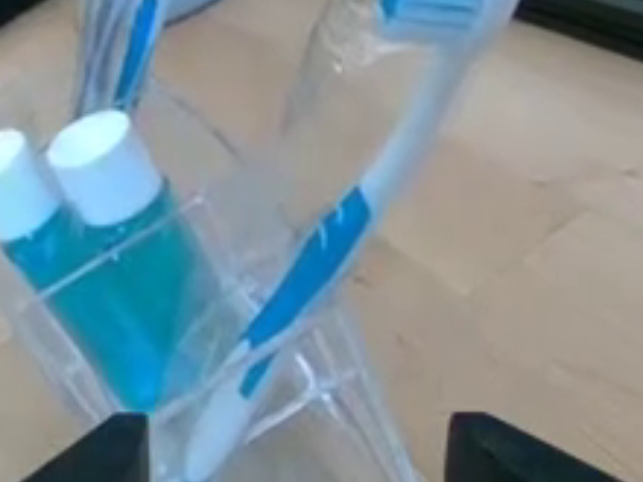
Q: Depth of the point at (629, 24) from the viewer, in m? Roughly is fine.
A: 0.35 m
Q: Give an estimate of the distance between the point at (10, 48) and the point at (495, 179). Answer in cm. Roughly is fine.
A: 36 cm
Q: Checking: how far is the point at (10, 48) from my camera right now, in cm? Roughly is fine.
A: 57 cm
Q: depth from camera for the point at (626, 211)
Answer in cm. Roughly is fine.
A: 30 cm
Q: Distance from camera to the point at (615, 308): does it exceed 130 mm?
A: Yes
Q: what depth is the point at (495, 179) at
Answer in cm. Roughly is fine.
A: 33 cm
